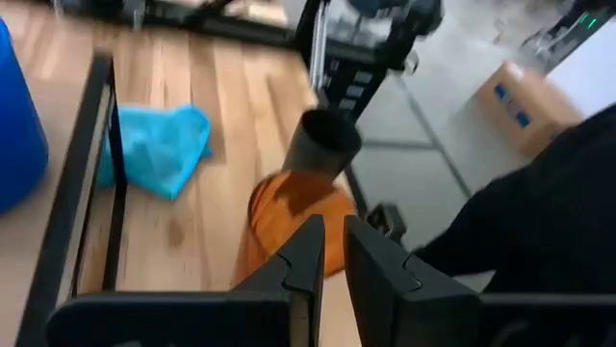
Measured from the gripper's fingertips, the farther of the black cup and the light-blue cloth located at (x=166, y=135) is the light-blue cloth.
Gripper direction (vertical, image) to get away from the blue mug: down.
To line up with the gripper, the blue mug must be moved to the right in this image.
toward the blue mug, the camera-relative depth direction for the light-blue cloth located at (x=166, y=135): closer
